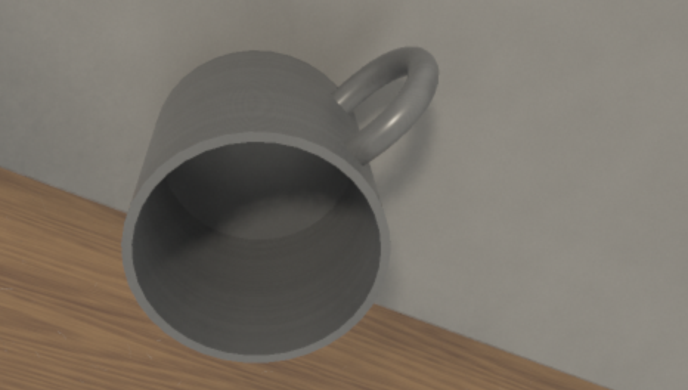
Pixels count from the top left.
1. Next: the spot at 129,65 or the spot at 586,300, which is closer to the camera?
The spot at 129,65.
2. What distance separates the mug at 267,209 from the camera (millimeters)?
About 322 millimeters.
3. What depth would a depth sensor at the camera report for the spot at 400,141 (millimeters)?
About 319 millimeters.
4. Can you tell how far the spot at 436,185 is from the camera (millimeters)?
About 329 millimeters.
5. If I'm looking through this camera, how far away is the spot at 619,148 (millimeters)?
About 329 millimeters.
